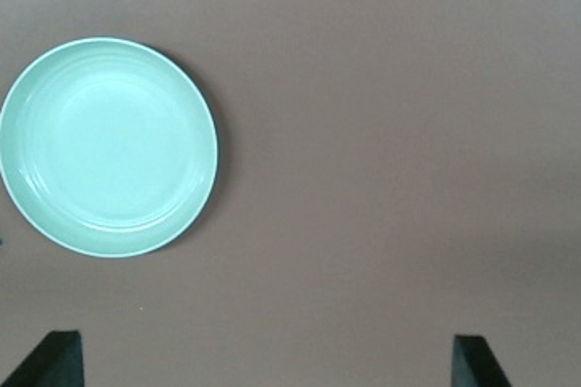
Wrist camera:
Operator: Does the bright blue round plate near column 107, row 138 measure less than 3.2 inches from side to side?
Robot: no
Operator: the depth at the bright blue round plate near column 107, row 138? Use a full sentence.
Robot: In this image, the depth of the bright blue round plate near column 107, row 138 is roughly 22.6 inches.
